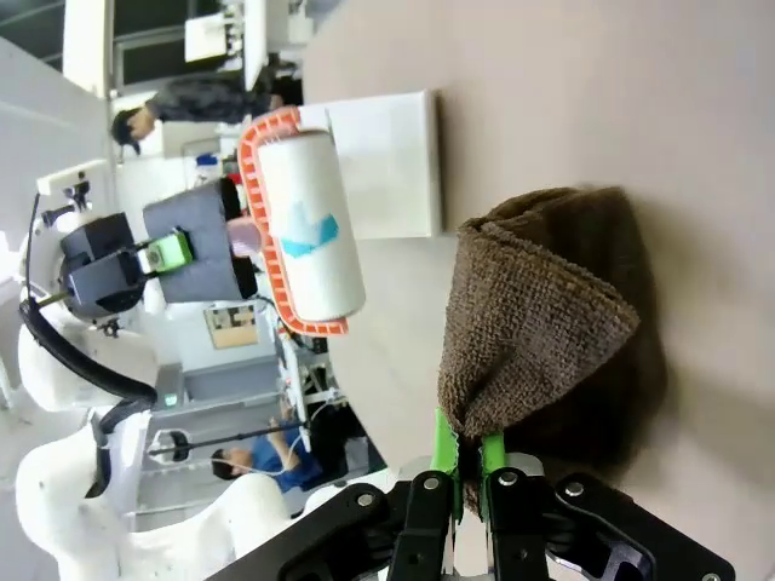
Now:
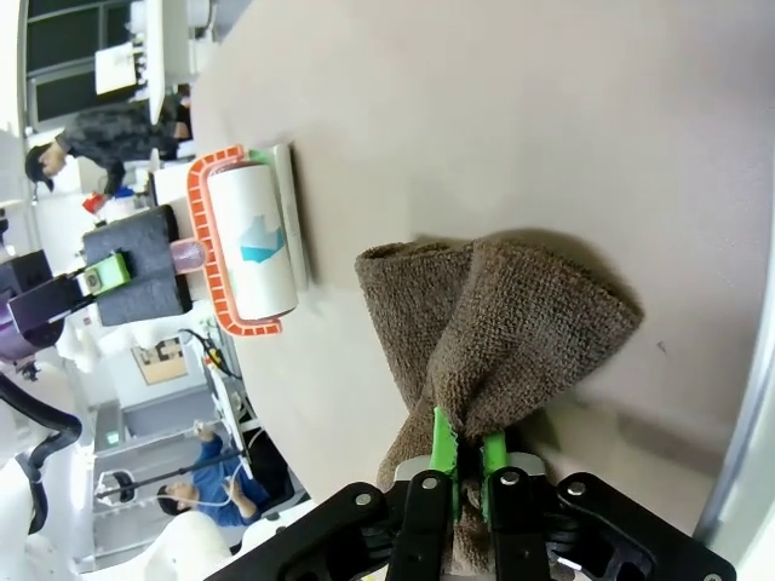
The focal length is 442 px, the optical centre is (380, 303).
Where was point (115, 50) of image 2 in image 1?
[206, 19]
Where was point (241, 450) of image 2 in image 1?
[303, 422]
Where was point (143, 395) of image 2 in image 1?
[208, 360]
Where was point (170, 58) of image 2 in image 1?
[272, 26]
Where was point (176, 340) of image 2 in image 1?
[250, 308]
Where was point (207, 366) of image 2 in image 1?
[279, 335]
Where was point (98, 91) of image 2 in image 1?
[187, 59]
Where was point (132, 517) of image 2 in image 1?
[180, 478]
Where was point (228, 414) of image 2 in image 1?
[295, 385]
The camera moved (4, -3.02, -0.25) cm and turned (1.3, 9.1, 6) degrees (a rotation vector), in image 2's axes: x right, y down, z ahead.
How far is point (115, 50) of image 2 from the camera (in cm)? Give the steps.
In image 1: (206, 19)
Lens distortion: too large to triangulate
Depth ~ 326.2 cm
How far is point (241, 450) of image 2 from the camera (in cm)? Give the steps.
In image 1: (303, 422)
Lens distortion: too large to triangulate
Depth ~ 207.1 cm
